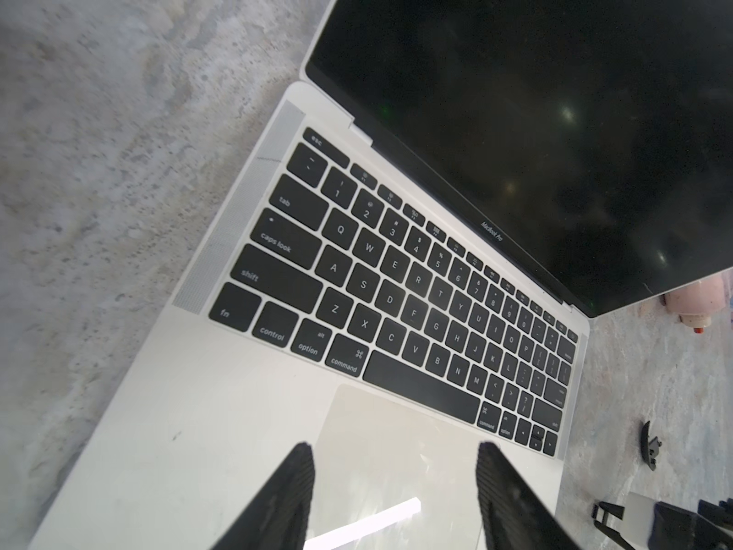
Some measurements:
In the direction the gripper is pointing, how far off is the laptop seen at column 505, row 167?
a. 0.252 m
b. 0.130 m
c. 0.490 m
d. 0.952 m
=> b.
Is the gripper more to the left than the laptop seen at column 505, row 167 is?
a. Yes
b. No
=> a.
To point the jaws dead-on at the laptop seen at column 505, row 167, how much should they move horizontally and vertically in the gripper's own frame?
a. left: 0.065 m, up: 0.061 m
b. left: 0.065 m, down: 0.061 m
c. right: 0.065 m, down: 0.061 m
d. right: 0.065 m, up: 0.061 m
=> d.
